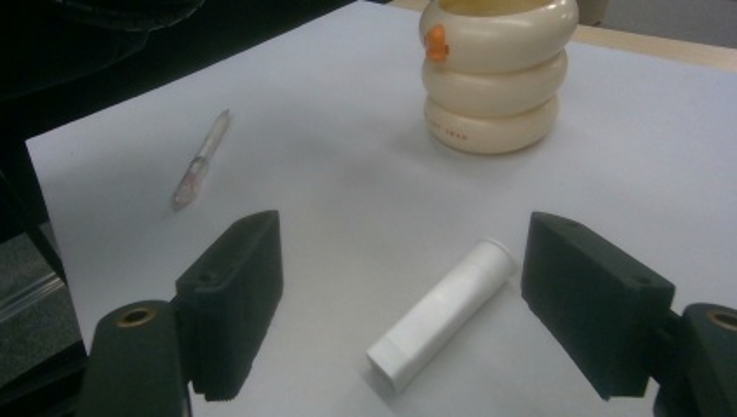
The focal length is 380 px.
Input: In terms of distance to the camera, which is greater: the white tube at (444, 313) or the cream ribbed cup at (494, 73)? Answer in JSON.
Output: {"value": "cream ribbed cup"}
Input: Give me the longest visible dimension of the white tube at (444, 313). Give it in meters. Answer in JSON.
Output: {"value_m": 0.088}
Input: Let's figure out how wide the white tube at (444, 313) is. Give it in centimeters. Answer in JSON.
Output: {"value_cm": 2.2}
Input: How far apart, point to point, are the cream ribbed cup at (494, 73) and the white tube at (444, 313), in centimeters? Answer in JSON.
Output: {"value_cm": 15.5}
